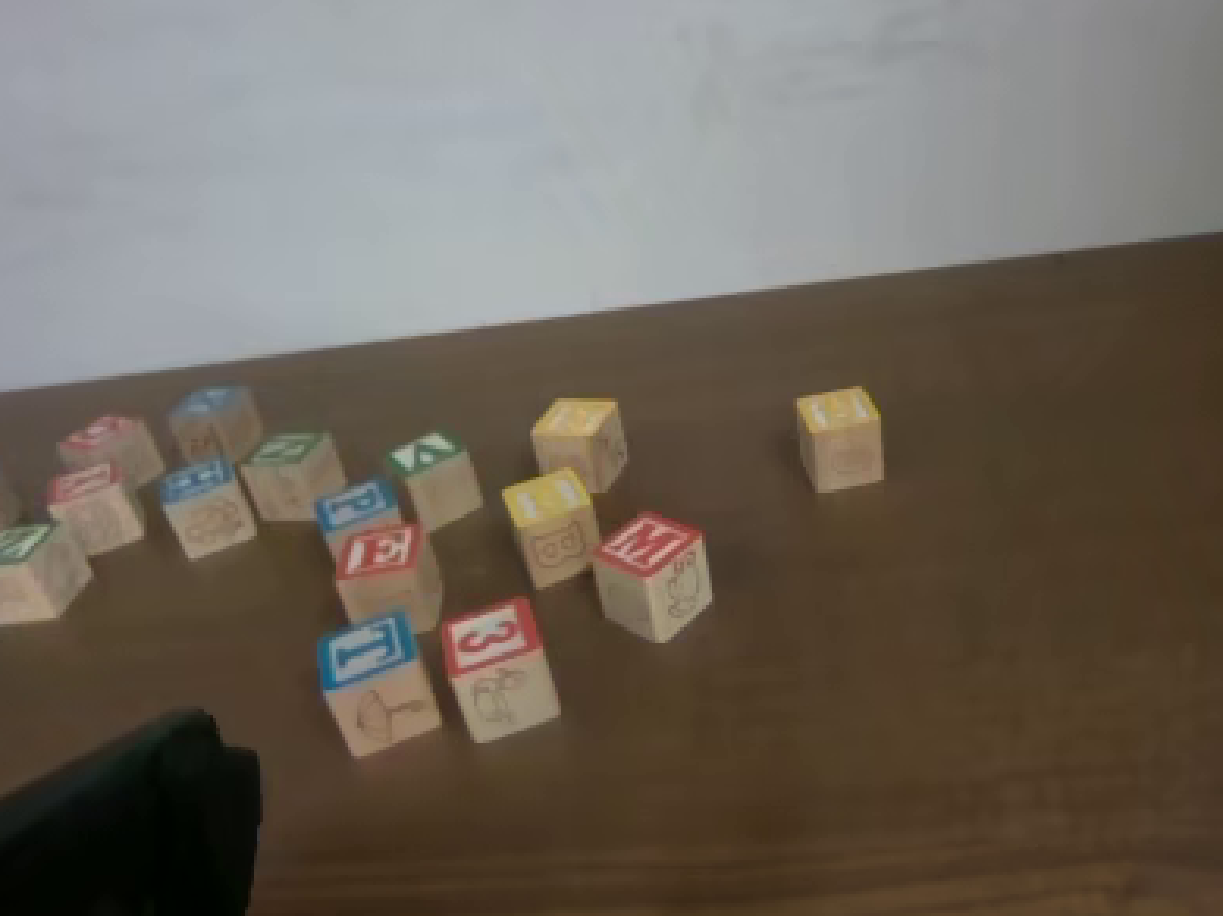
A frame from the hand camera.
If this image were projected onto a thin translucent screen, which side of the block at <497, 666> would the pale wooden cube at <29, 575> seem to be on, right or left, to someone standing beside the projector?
Left
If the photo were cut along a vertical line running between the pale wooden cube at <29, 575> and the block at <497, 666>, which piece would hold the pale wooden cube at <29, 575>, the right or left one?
Left
